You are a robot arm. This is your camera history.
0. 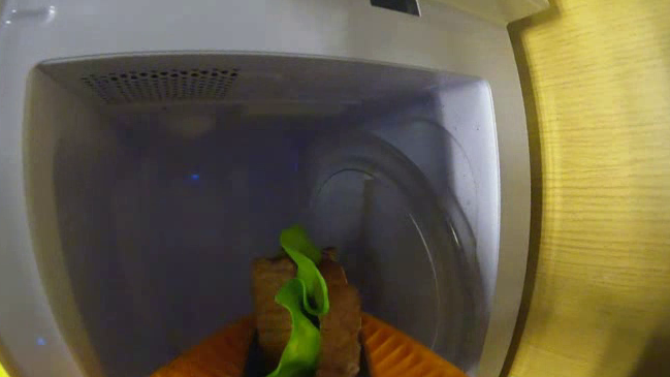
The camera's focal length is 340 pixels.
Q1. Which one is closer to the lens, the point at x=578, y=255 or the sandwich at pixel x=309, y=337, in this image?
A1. Going with the sandwich at pixel x=309, y=337.

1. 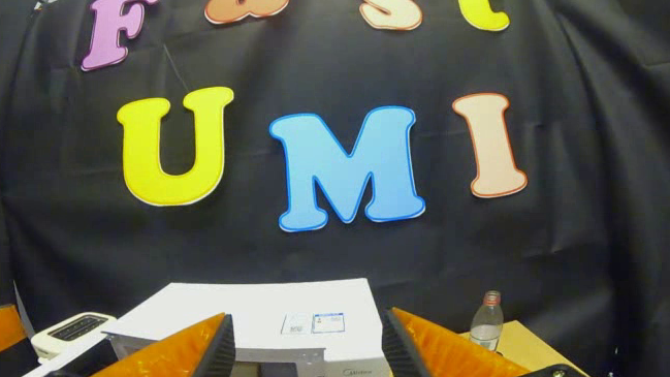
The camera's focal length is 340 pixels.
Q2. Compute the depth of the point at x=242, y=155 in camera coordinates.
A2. About 28.5 inches.

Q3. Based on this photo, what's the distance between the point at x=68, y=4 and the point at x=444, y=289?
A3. About 57.9 inches.

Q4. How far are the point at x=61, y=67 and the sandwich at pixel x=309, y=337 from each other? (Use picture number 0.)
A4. It's about 4.8 inches.

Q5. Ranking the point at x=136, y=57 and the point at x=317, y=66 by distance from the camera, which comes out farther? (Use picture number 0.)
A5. The point at x=317, y=66 is further away.

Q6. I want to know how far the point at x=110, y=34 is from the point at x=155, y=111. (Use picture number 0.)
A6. Estimated: 3.6 inches.

